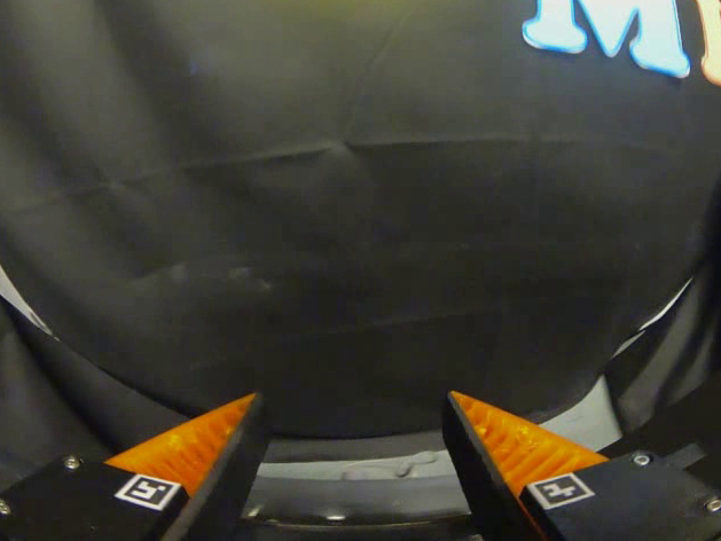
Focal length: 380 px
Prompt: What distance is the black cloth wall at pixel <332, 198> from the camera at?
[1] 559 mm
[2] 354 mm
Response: 1

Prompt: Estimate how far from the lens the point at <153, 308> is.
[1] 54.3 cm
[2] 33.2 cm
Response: 1

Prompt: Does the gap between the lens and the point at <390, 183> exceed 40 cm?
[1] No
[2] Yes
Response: 2

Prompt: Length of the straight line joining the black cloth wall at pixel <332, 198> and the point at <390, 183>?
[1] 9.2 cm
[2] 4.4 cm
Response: 1

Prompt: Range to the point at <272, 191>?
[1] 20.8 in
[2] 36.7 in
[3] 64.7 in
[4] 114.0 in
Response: 1

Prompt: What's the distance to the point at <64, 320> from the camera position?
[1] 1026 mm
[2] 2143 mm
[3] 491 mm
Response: 3

